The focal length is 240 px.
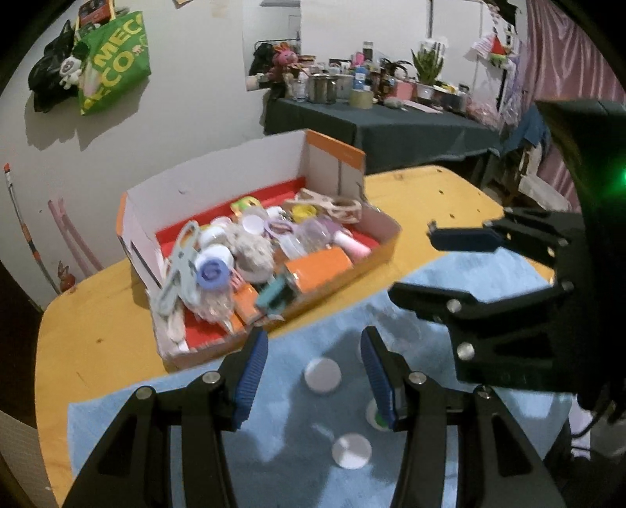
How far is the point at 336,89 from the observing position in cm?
74.8

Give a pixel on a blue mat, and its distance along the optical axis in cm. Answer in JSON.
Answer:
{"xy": [130, 410], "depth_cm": 5.2}

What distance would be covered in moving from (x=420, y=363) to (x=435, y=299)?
125 mm

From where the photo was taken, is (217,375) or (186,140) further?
(186,140)

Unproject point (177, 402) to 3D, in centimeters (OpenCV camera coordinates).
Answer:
(-4.8, 4.6, 6.5)

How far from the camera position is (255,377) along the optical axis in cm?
9.2

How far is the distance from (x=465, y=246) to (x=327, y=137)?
0.769 ft

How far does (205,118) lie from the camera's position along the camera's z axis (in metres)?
0.862

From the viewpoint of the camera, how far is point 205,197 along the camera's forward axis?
11.99 inches

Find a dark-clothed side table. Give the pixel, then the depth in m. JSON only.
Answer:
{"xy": [391, 121], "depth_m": 0.631}

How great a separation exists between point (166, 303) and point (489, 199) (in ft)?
2.052

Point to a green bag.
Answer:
[114, 63]

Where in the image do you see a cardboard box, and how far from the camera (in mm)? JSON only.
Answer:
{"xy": [337, 160], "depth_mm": 297}

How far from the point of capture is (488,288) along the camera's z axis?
25.8 centimetres

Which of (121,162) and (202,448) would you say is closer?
(202,448)

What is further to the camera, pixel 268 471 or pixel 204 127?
pixel 204 127

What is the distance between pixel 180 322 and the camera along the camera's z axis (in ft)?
0.737

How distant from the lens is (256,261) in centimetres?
21.6

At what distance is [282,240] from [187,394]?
0.185 meters

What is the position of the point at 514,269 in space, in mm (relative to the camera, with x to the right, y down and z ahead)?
(315, -4, 279)

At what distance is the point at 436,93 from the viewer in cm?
92.2
